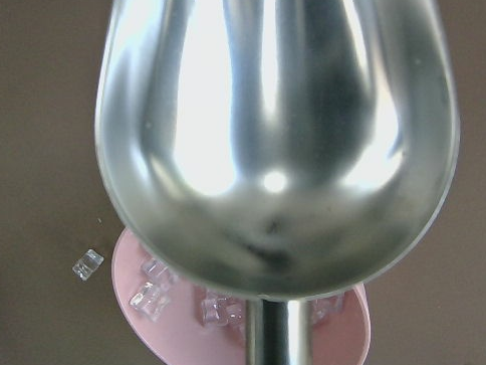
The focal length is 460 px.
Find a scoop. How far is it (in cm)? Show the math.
Pixel: (276, 126)
Endpoints: (103, 178), (450, 178)
Apparent size = 450 - 103 = 347 px
Actual size ~ 10.7 cm
Depth = focal length * actual size / apparent size = 460 * 10.7 / 347 = 14.2 cm
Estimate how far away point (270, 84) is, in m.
0.143
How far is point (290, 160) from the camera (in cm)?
13.9
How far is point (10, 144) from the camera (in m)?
0.475
